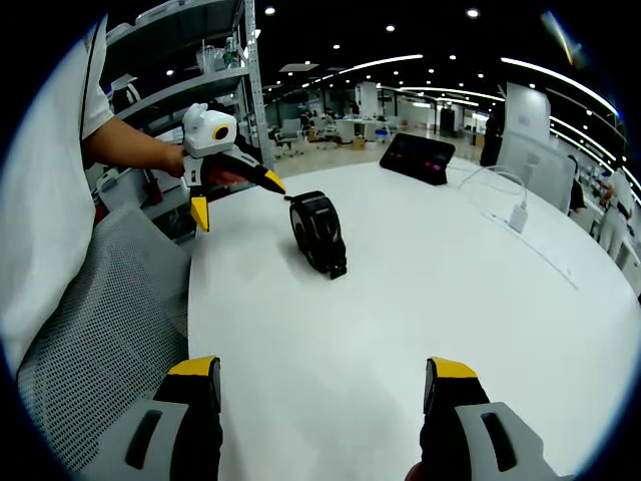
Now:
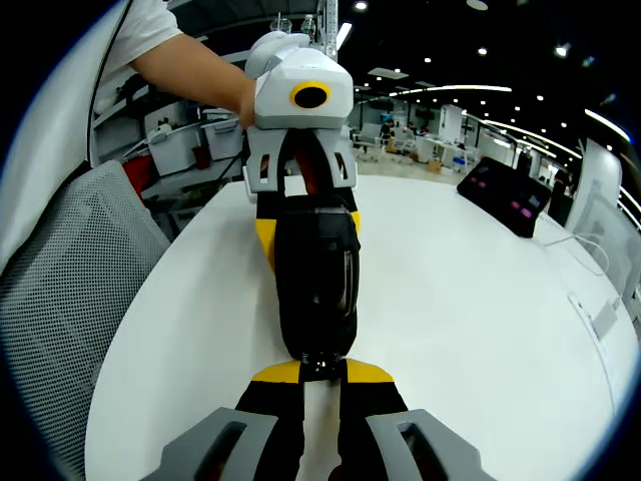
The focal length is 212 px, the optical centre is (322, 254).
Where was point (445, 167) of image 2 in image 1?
[369, 142]
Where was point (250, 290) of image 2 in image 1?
[276, 257]
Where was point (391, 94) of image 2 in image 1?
[303, 86]
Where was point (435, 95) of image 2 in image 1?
[347, 77]
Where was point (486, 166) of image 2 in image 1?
[402, 141]
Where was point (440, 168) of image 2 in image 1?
[364, 144]
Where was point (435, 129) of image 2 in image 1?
[352, 109]
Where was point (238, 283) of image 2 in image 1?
[266, 257]
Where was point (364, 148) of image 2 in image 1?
[287, 145]
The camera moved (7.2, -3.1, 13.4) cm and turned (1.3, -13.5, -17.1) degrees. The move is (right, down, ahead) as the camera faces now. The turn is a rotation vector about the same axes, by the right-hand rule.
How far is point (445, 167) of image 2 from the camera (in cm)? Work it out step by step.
Same point in image 1: (369, 142)
Lens distortion: too large to triangulate
Estimated depth ≈ 340.8 cm
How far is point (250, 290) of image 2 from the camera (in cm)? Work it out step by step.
Same point in image 1: (276, 257)
Lens distortion: small
Corrected for the turn = (276, 257) rotated by (-1.3, 13.5, 17.1) degrees = (326, 256)
Shift in x = 326 - 250 = 76 px
Pixels from centre = 326 - 322 = 4 px
Depth = (focal length · move right - pixels from centre · move ahead) / shift = (212 · 7.2 - 4 · 13.4) / 76 = (1526.4 - 53.6) / 76 = 1472.8 / 76 = 19.4 cm
